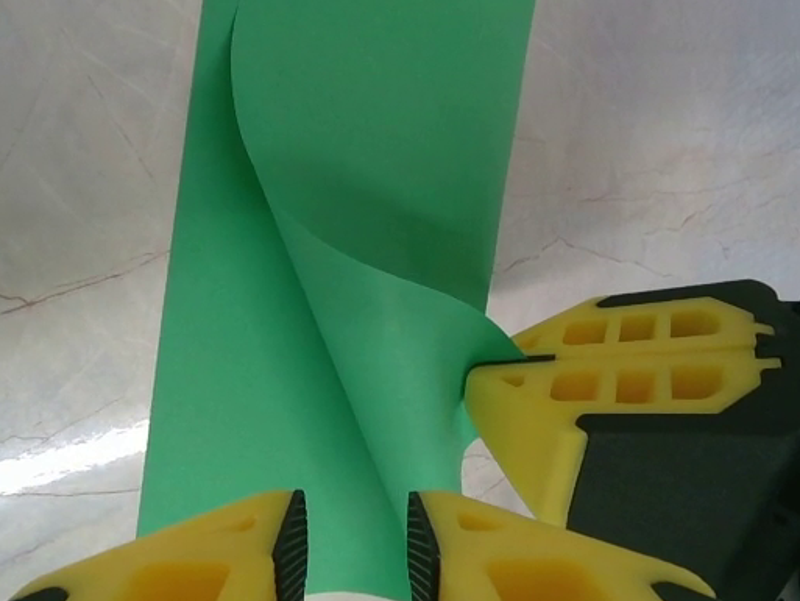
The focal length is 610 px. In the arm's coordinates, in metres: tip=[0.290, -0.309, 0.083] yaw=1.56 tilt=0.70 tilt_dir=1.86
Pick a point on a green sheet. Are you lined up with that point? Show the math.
Green sheet: at (362, 44)
Going straight down, the gripper lands at: (180, 386)
Error right in the picture: about 0.051 m
Error up in the picture: about 0.077 m
Picture right, in the arm's axes = (cos(yaw), sin(yaw)) = (cos(1.56), sin(1.56)) = (0.011, 1.000)
Picture up, in the arm's axes = (-sin(yaw), cos(yaw)) = (-1.000, 0.011)
Move = error right * picture right + error up * picture up = 0.051 * (0.011, 1.000) + 0.077 * (-1.000, 0.011) = (-0.076, 0.052) m
Target = tip + move = (0.290, -0.309) + (-0.076, 0.052) = (0.214, -0.257) m
Distance to move = sqrt((-0.076)^2 + 0.052^2) = 0.092 m
Lined up (within 0.02 m)? 0.092 >= 0.02, so no
